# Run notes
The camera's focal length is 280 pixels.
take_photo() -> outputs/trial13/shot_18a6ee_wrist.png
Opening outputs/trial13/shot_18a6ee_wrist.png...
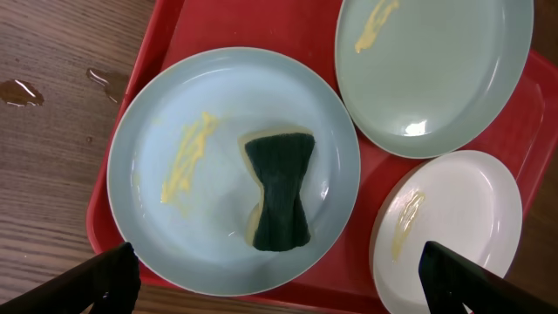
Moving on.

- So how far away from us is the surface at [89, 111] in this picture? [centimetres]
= 19.1
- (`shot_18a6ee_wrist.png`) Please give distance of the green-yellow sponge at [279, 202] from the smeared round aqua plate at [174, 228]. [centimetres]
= 8.4
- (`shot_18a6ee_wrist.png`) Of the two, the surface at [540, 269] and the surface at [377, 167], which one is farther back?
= surface at [540, 269]
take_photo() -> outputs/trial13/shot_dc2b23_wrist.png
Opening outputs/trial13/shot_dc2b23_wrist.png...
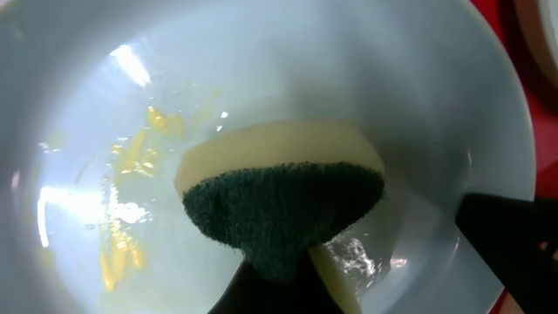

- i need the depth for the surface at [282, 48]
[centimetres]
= 8.7
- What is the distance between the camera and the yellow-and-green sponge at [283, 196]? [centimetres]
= 7.1
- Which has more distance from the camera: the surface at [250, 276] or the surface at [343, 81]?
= surface at [343, 81]
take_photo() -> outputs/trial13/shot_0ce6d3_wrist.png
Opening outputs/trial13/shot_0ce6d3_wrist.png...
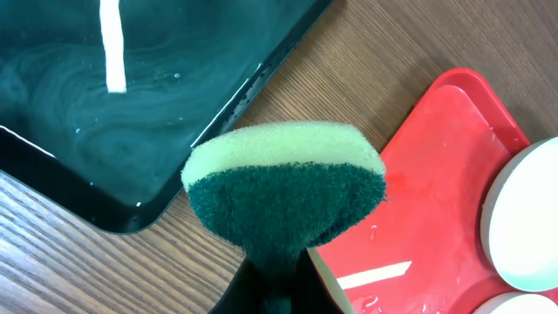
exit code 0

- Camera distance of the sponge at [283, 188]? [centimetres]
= 6.6
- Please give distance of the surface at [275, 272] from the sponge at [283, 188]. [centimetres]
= 2.5
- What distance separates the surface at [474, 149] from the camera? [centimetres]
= 30.2
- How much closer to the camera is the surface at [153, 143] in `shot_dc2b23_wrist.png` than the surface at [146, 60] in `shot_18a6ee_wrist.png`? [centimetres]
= 8.9
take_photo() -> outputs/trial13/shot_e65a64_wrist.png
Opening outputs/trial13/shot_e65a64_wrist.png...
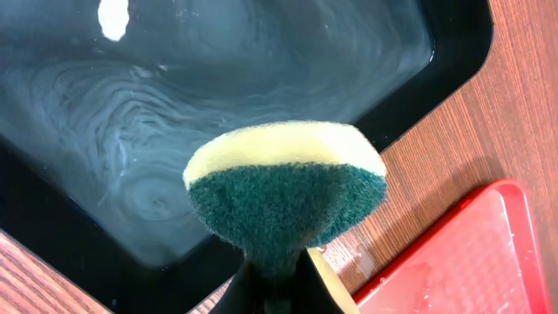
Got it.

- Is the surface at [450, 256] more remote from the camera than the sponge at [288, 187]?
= yes
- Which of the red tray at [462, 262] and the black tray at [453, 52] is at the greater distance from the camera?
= red tray
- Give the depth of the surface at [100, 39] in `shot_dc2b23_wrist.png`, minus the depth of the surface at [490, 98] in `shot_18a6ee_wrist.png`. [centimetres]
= -17.7
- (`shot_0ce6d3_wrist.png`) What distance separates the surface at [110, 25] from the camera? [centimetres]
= 19.2
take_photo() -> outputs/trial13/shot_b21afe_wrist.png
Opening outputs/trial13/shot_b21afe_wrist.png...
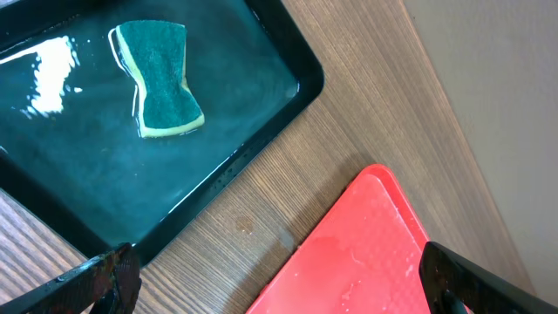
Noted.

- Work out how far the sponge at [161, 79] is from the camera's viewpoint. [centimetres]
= 22.9
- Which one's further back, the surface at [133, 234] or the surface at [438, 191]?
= surface at [438, 191]
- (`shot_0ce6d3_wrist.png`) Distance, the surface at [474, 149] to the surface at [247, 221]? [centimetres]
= 31.9
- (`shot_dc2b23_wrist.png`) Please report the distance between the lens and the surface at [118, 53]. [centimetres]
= 8.4
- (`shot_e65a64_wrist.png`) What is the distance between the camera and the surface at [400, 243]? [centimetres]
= 25.2
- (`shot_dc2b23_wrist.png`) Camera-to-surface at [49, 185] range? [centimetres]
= 9.2
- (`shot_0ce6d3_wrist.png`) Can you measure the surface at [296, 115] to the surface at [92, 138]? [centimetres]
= 15.3
